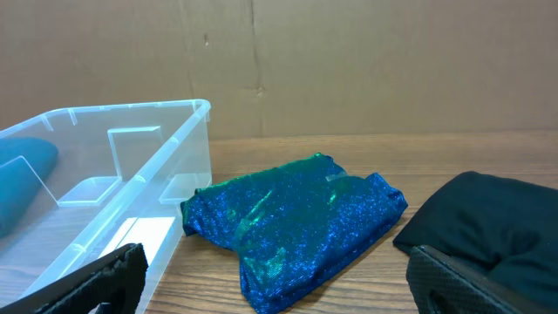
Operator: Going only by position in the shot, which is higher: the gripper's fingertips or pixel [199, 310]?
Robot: The gripper's fingertips are higher in the shot.
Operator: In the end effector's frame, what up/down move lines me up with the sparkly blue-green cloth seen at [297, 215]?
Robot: The up/down move of the end effector in its own frame that lines it up with the sparkly blue-green cloth seen at [297, 215] is 13.0 centimeters down.
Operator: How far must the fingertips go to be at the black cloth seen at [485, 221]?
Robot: It measures 30.1 centimeters.
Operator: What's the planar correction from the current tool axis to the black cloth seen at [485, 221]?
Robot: The alignment correction needed for the black cloth seen at [485, 221] in the gripper frame is 22.0 centimeters right and 11.5 centimeters down.
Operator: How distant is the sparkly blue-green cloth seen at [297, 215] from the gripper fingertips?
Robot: About 24.2 centimeters from the sparkly blue-green cloth seen at [297, 215].
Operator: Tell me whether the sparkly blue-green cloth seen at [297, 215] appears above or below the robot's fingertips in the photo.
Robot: The sparkly blue-green cloth seen at [297, 215] appears above the robot's fingertips in the photo.
